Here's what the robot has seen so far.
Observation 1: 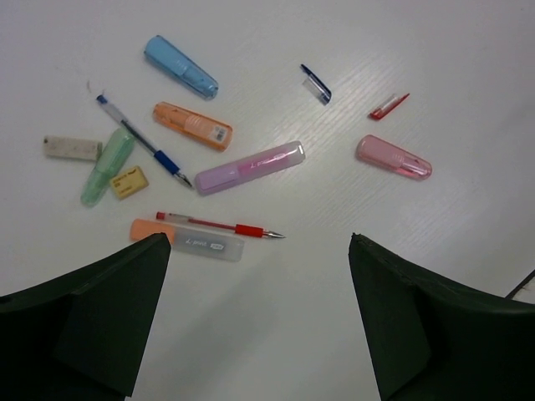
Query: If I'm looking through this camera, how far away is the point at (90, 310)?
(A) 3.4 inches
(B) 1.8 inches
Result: (A) 3.4 inches
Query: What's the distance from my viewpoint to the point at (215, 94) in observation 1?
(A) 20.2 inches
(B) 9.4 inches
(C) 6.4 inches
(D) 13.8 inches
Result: (D) 13.8 inches
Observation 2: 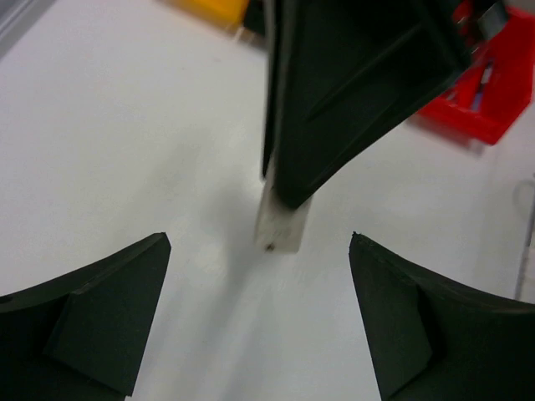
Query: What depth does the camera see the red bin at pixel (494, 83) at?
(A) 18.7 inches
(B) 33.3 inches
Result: (A) 18.7 inches
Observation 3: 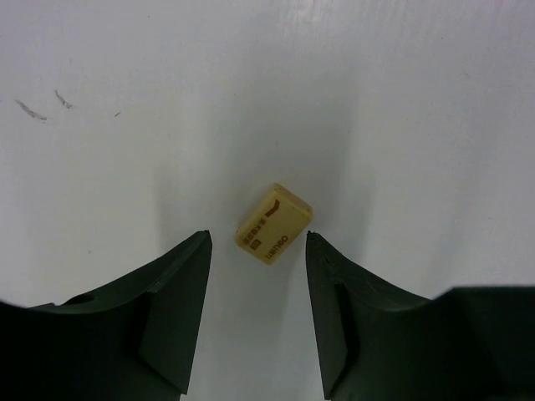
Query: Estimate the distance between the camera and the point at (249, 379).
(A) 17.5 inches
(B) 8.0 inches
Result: (B) 8.0 inches
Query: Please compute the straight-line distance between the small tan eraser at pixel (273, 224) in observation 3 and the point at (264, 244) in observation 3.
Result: 0.4 inches
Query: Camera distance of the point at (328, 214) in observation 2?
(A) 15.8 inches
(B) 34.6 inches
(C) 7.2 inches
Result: (A) 15.8 inches
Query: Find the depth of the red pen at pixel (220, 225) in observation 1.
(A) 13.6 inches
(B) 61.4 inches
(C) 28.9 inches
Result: (A) 13.6 inches
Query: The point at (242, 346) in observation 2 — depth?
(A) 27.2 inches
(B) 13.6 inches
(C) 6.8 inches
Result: (B) 13.6 inches
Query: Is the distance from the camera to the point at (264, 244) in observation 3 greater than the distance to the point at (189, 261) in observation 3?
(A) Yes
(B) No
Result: (A) Yes
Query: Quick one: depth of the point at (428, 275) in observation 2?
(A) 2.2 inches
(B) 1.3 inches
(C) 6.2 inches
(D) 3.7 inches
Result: (D) 3.7 inches
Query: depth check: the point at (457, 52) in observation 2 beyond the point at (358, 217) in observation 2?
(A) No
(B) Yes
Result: (A) No
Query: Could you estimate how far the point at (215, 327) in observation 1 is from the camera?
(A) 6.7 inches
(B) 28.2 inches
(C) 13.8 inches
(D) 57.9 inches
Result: (C) 13.8 inches
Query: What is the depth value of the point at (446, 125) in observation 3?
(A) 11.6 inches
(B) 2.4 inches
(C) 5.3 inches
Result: (C) 5.3 inches
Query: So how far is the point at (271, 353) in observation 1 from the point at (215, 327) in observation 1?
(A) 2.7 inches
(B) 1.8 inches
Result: (A) 2.7 inches
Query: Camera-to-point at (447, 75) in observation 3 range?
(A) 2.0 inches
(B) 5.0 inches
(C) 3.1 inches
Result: (B) 5.0 inches
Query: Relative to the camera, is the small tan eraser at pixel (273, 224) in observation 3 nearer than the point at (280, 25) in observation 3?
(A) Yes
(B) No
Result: (B) No
